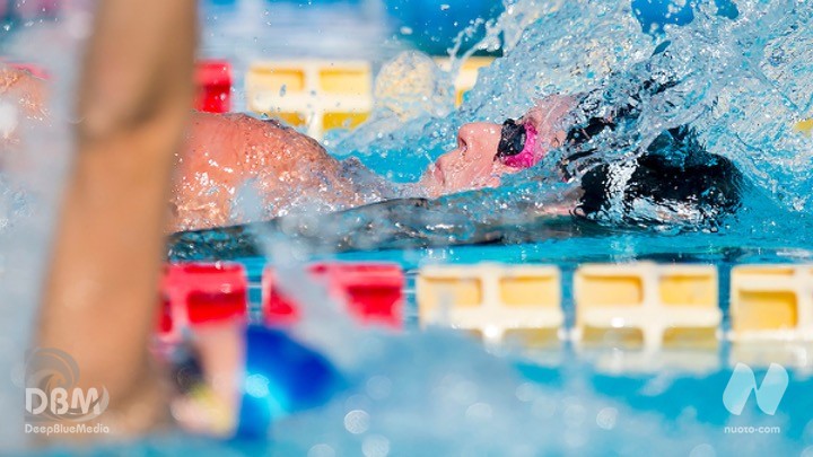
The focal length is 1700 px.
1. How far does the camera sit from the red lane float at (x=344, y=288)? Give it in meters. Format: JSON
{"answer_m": 1.71}
